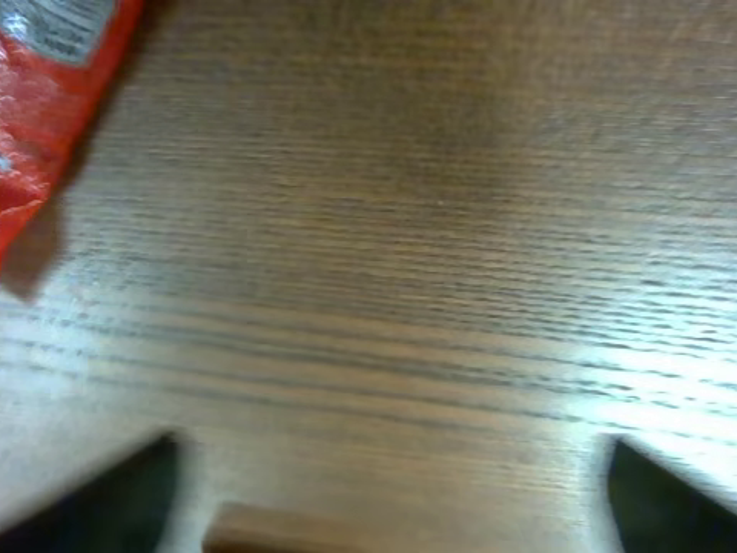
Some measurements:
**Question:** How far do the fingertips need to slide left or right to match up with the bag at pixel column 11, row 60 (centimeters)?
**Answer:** left: 8.5

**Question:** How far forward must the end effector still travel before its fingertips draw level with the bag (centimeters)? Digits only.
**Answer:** 4.8

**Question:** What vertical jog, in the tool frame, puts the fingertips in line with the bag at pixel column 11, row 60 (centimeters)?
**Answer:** up: 6.9

